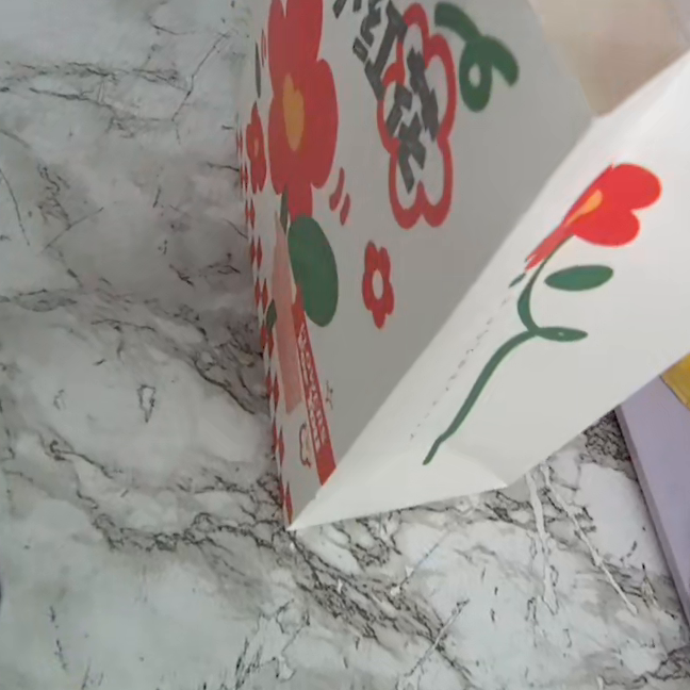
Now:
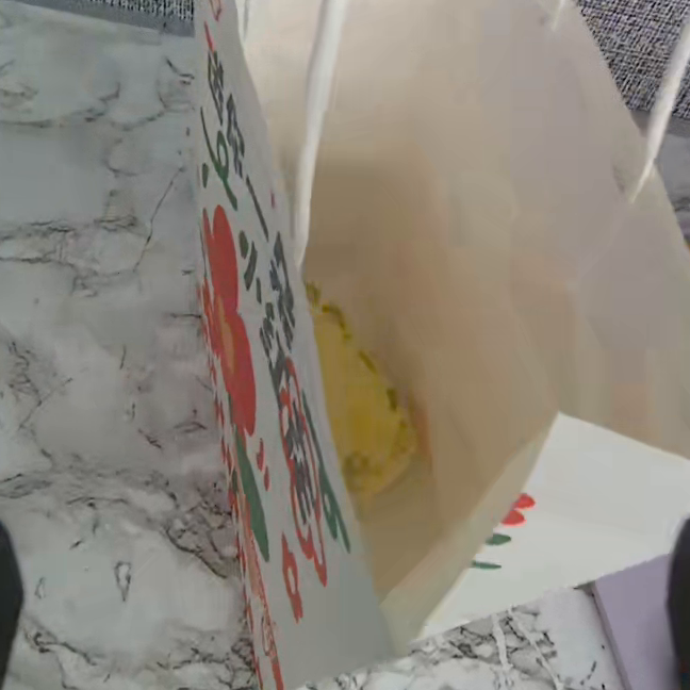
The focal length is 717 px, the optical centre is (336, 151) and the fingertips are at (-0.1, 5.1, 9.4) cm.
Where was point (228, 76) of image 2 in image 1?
out of view
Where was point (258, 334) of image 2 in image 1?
[351, 49]
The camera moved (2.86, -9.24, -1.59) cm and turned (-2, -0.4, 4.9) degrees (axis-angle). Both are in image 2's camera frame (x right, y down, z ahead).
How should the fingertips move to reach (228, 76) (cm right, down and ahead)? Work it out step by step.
In image 1: out of view, so can't triangulate
Depth by eye ≈ 22.0 cm
Right of the camera = (x − centre x) × depth ÷ focal length = (228 − 336) × 22.0 ÷ 717 = -3.3 cm
Down from the camera = (y − centre y) × depth ÷ focal length = (76 − 151) × 22.0 ÷ 717 = -2.3 cm
From the fingertips = (right, down, depth) − fingertips = (-3.3, -2.3, 22.0) − (-0.1, 5.1, 9.4) = (-3.2, -7.4, 12.6) cm
Between the fingers? no
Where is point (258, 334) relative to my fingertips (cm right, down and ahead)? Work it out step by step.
In image 1: (351, 49)
Lens distortion: small
Without the rotation = (351, 49) rotated by (2, 0.4, -4.9) degrees = (346, 22)
Shift in y = 22 − 334 = -312 px
Pixels from centre = 22 − 151 = -129 px
Depth = (focal length × move down − pixels from centre × move ahead) ÷ shift = (717 × (-9.24) − (-129) × (-1.59)) ÷ (-312) = (-6625.08 − 205.11) ÷ (-312) = -6830.19 ÷ (-312) = 21.9 cm
Right of the camera ≈ -2.4 cm
Down from the camera ≈ 5.3 cm
From the fingertips = (right, down, depth) − fingertips = (-2.4, 5.3, 21.9) − (-0.1, 5.1, 9.4) = (-2.3, 0.2, 12.5) cm
Between the fingers? no
